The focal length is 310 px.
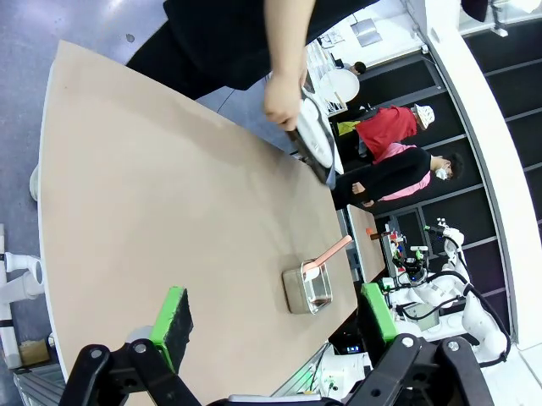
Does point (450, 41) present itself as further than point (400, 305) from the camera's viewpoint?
Yes

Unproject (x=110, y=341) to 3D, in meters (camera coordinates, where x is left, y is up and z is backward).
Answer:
(0.179, -0.150, -0.290)

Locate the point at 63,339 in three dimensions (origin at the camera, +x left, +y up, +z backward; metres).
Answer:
(0.209, -0.133, -0.240)

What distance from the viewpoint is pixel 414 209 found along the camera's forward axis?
4241mm

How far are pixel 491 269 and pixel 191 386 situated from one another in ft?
15.219

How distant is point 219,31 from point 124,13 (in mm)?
1493

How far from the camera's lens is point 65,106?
0.313 meters

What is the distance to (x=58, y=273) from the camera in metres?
0.262

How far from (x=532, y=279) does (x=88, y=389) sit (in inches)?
186.03

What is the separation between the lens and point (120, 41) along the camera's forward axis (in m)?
1.448

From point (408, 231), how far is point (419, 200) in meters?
0.505

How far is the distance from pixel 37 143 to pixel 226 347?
108.6cm

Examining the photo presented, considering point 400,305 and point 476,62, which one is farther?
point 476,62

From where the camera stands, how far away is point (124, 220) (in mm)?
363

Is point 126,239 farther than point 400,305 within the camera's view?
No

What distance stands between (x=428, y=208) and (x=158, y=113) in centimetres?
438.6

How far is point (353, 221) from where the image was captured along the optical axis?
222.8 cm

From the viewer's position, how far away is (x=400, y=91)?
13.455 feet

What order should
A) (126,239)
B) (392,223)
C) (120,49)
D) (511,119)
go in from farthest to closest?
(392,223), (511,119), (120,49), (126,239)

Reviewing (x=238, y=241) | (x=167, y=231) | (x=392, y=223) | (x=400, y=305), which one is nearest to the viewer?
(x=167, y=231)

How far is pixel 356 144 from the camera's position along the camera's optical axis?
2954 mm

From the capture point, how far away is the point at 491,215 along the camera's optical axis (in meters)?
3.590

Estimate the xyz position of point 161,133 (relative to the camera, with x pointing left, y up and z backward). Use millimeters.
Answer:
(177, 121, -470)
